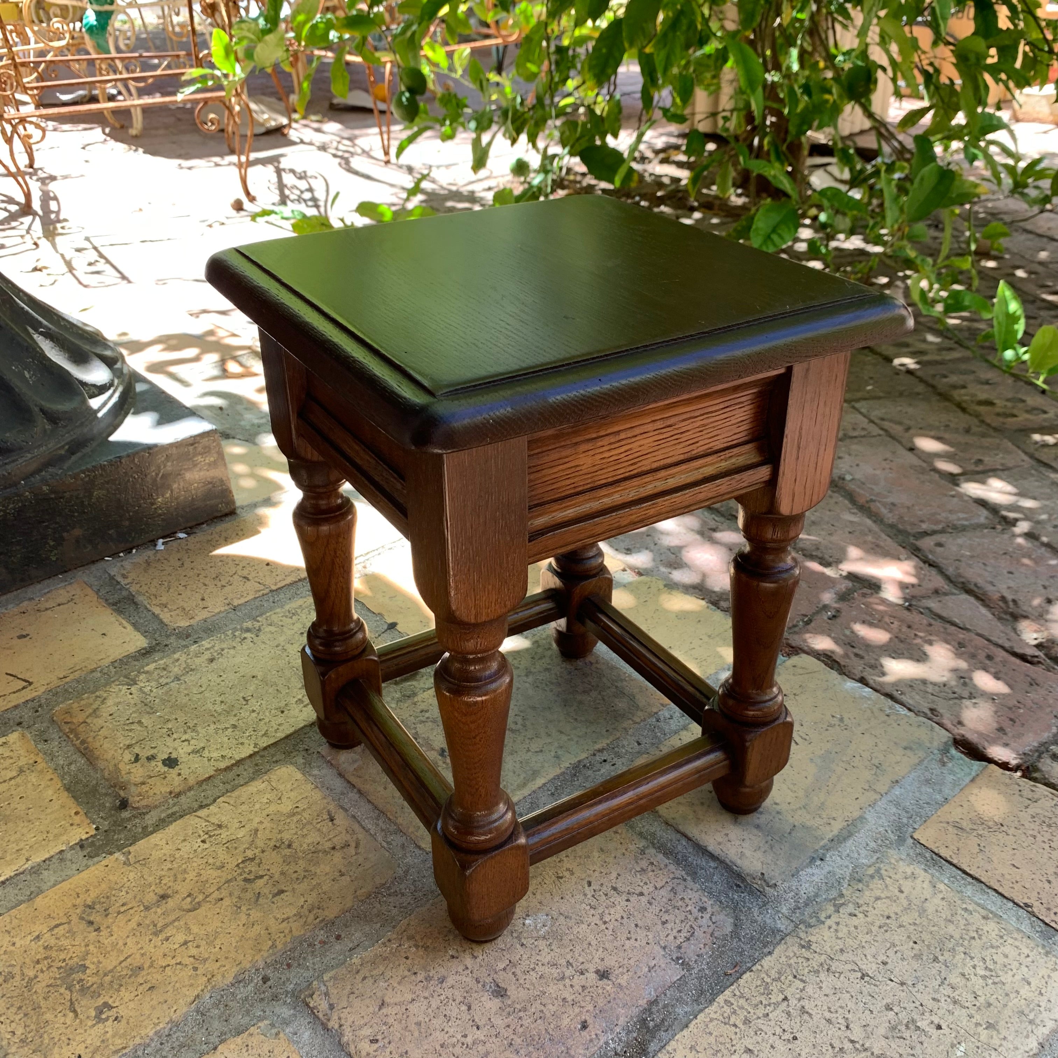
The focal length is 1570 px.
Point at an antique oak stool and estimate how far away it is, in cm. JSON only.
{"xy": [545, 466], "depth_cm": 85.3}
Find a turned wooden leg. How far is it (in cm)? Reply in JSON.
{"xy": [475, 784], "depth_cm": 93.8}
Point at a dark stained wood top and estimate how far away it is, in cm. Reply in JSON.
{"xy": [540, 312], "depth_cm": 87.6}
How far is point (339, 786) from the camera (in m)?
1.14
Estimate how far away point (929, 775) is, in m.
1.14
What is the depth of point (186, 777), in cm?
114.3
